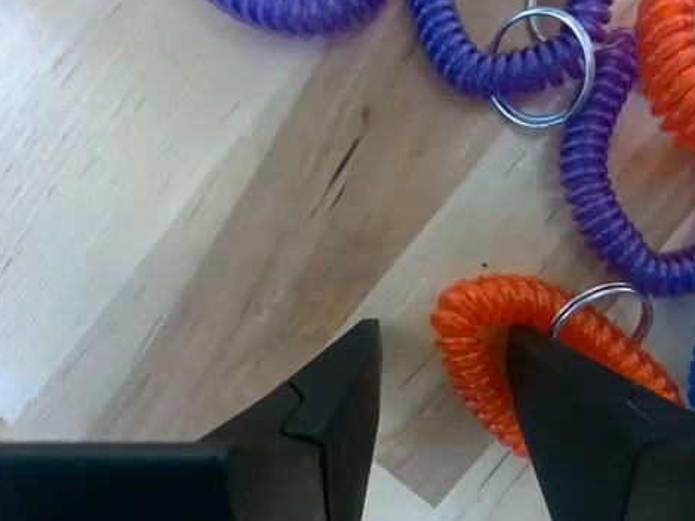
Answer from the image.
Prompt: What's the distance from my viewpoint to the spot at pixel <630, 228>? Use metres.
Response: 0.079 m.

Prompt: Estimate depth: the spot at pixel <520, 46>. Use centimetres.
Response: 8.1 cm.

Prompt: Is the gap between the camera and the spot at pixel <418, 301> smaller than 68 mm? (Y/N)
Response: N.

